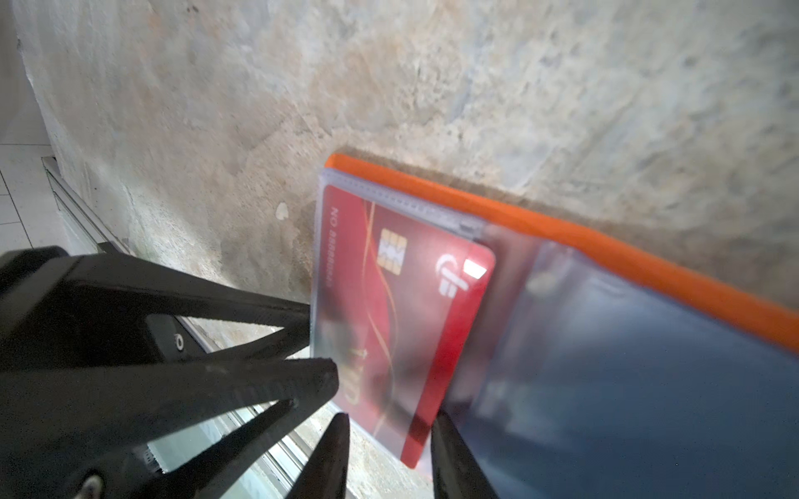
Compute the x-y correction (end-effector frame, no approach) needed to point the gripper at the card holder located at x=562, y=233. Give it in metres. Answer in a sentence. Depth aside, aligning with the card holder located at x=562, y=233 needs a move of 0.040 m to the right and 0.066 m up.
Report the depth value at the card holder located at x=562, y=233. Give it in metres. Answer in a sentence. The card holder located at x=562, y=233 lies at roughly 0.062 m from the camera.
